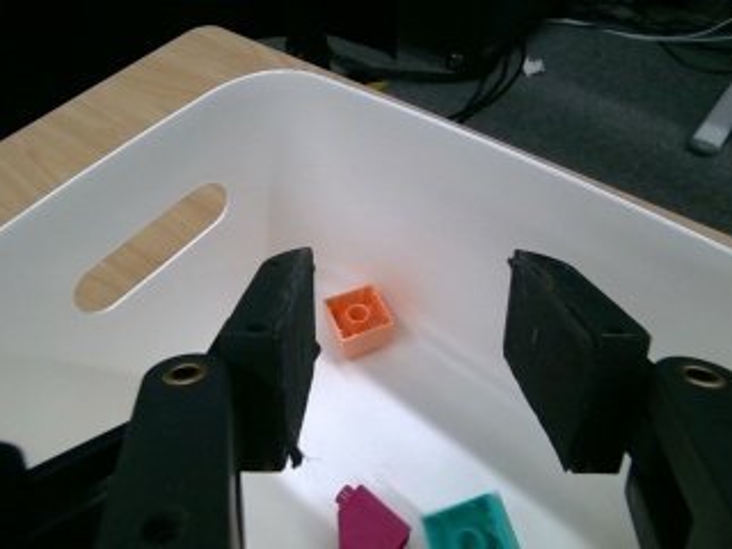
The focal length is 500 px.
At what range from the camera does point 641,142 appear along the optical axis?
1352mm

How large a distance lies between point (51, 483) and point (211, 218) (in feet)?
1.081

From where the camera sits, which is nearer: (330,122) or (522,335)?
(522,335)

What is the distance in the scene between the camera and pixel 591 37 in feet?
5.448

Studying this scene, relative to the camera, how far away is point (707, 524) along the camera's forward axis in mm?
51

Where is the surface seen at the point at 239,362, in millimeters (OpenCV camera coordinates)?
(-19, 13, 74)

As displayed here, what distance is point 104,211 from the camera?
19.9 cm

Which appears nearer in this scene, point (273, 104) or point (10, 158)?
point (273, 104)

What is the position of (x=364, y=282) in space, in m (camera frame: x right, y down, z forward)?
(0.000, 0.005, 0.299)

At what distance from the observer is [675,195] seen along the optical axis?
123.7 centimetres

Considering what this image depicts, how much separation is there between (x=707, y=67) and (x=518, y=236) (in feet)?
5.841

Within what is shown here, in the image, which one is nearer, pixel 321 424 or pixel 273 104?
pixel 273 104

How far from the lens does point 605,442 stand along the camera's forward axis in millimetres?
76

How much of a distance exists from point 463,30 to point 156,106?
124.3 cm

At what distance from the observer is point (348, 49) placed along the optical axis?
165.1 cm

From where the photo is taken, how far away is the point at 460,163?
194mm

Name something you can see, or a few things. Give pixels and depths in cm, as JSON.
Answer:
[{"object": "magenta toy brick", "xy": [369, 518], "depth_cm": 21.7}, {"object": "orange toy brick", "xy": [362, 316], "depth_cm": 29.0}, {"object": "teal toy brick", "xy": [472, 527], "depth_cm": 22.1}]

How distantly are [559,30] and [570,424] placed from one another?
6.371 ft
